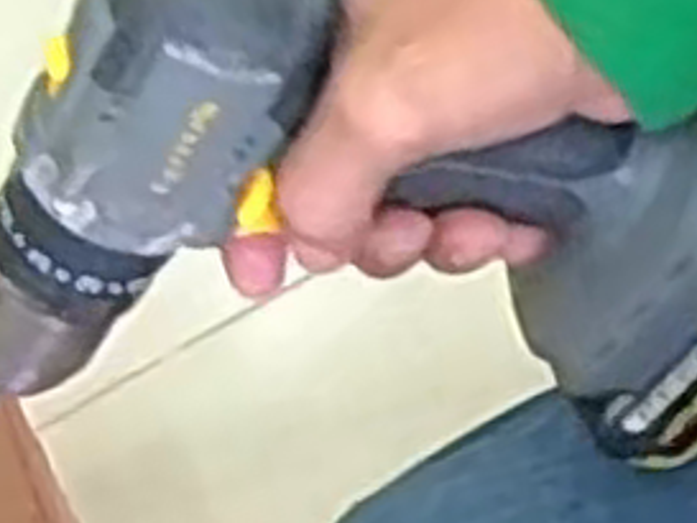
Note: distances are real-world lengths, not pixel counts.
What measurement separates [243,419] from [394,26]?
36.4cm

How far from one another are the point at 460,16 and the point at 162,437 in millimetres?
373

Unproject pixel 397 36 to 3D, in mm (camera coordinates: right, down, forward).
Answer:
(11, -53, 434)

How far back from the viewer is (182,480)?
0.761 meters

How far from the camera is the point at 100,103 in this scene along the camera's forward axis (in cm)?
44.4

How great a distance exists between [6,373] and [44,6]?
0.435m

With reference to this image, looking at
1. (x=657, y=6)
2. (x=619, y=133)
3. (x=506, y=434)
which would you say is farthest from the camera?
(x=506, y=434)

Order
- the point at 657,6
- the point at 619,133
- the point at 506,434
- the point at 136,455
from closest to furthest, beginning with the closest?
the point at 657,6, the point at 619,133, the point at 506,434, the point at 136,455

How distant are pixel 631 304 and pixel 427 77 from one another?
106mm

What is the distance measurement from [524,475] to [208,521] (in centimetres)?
20.3

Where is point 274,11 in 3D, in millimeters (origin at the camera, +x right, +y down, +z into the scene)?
(-17, -59, 432)

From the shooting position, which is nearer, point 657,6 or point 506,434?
point 657,6

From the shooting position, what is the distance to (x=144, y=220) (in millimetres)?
468

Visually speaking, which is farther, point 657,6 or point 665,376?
point 665,376

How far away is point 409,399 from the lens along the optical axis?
0.782m

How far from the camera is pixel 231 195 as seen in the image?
1.540ft

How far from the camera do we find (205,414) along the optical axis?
772mm

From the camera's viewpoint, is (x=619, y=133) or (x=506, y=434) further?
(x=506, y=434)

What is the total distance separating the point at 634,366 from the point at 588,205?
0.052m

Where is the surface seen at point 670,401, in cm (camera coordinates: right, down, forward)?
(9.2, 4.0, 52.4)

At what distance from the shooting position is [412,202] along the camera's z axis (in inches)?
18.95

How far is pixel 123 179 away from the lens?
1.487 ft

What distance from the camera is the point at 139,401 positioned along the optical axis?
2.519ft
